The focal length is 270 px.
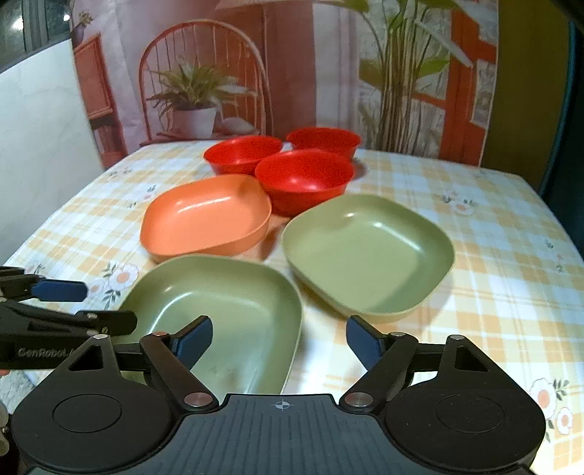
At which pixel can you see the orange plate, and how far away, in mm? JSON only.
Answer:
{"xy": [204, 219], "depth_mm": 339}

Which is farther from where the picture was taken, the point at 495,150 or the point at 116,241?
the point at 495,150

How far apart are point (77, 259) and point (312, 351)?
328 mm

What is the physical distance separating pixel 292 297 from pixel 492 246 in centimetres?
26.8

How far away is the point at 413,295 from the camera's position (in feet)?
0.709

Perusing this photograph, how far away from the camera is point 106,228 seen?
0.352 metres

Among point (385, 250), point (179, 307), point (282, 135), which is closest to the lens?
point (179, 307)

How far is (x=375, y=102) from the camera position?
19.64 inches

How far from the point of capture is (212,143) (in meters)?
0.572

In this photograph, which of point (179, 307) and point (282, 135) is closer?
point (179, 307)

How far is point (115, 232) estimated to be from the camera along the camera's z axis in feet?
1.117

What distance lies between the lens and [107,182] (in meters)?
0.482

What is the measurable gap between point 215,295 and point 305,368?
0.103 metres

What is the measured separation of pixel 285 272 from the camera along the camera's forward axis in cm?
26.5

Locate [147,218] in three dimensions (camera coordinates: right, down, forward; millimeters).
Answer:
(-163, -45, 305)

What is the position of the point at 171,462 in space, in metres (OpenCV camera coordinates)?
(-0.020, 0.038, 0.036)

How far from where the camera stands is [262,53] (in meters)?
0.496

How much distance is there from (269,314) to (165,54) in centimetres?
73.9

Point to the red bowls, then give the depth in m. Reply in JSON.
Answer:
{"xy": [302, 179], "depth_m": 0.368}
